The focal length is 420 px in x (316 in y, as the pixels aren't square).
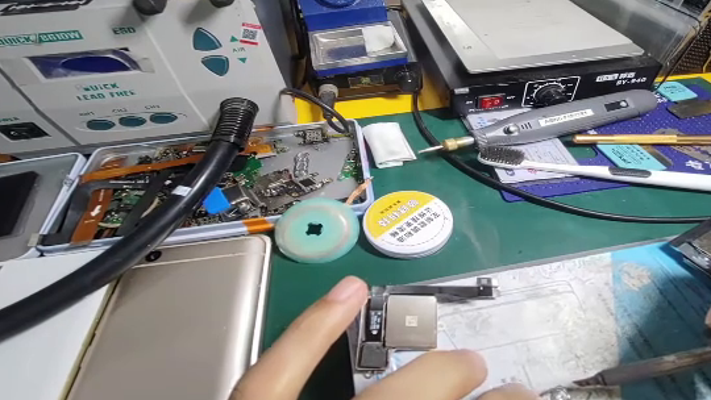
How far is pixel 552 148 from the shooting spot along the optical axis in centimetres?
26.4

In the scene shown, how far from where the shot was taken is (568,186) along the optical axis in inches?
9.70

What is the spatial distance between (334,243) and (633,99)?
236mm

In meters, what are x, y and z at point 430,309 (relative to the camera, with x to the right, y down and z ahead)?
(0.030, 0.053, 0.174)

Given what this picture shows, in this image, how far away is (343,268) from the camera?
24.7 centimetres

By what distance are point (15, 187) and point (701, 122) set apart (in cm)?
46.6

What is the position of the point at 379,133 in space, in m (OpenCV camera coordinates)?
(0.018, -0.063, 0.296)

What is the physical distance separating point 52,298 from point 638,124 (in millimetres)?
359

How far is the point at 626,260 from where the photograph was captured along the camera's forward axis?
0.18m

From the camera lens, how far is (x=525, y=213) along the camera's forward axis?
24.3 cm

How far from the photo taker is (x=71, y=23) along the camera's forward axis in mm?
218

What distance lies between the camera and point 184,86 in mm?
257

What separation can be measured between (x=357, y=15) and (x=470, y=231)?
24.1 cm

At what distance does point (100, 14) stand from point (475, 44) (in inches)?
9.09

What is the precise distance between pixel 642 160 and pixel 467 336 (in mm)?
188

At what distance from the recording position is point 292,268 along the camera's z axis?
0.25m

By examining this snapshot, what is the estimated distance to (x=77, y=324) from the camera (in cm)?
23.2

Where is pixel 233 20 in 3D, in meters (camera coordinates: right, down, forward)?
(-0.067, -0.130, 0.219)
